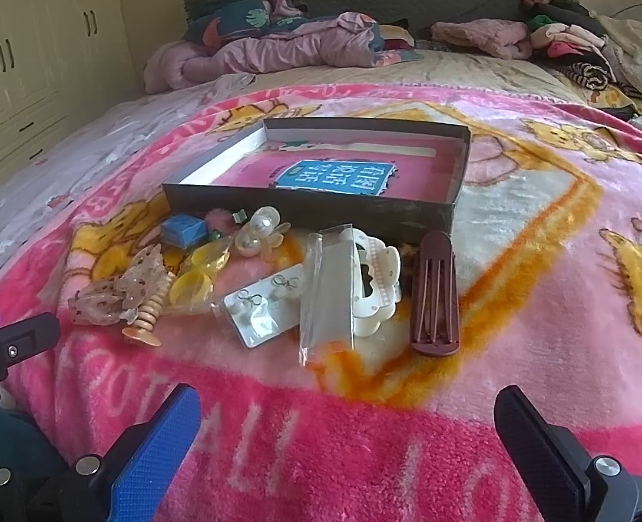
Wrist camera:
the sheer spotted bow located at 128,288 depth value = 24.4 centimetres
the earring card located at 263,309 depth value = 24.1 centimetres
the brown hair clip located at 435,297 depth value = 23.5 centimetres
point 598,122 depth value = 53.5 centimetres
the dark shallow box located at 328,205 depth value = 29.8 centimetres
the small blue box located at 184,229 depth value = 31.8 centimetres
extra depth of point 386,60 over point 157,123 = 36.5 centimetres
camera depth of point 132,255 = 33.7 centimetres
